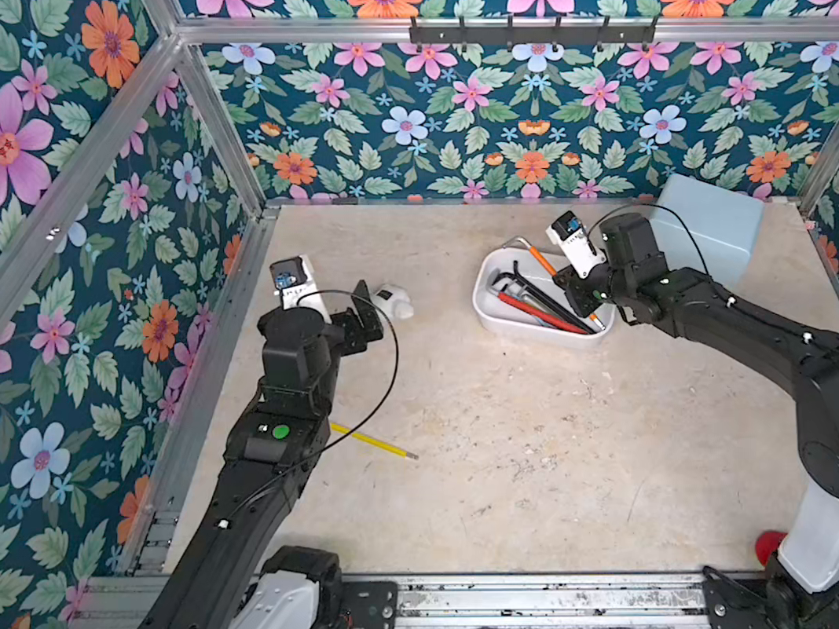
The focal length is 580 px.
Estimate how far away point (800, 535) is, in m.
0.62
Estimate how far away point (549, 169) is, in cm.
120.2
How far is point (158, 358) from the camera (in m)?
0.95
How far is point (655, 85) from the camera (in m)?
1.05
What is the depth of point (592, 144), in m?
1.15
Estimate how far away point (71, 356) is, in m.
0.76
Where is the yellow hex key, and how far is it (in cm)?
(402, 452), 89.5 cm
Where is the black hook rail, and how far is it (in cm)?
(527, 30), 93.6 cm
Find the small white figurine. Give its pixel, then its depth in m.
(393, 298), 1.028 m
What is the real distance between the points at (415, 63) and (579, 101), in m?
0.31
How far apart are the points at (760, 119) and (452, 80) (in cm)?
59.5
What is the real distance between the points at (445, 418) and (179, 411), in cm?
46.5
